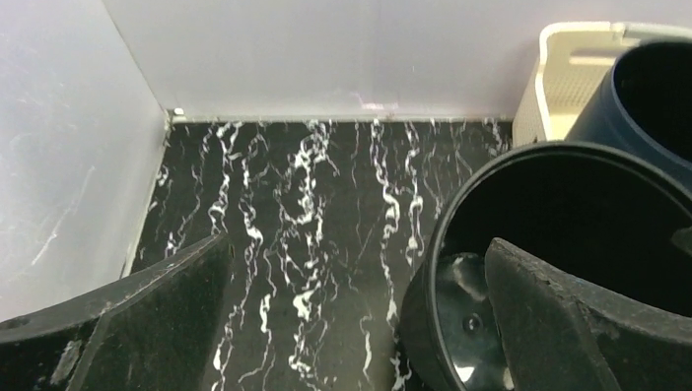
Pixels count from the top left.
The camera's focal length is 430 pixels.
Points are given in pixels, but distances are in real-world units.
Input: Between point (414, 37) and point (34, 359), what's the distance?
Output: ~0.694 metres
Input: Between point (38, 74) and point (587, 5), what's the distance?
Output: ~0.752 metres
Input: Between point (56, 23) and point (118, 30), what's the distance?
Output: ~0.146 metres
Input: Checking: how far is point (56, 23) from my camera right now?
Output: ~0.527 metres
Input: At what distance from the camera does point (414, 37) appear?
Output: ~0.679 metres
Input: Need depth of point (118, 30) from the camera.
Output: ~0.666 metres
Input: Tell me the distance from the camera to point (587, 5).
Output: ~0.628 metres
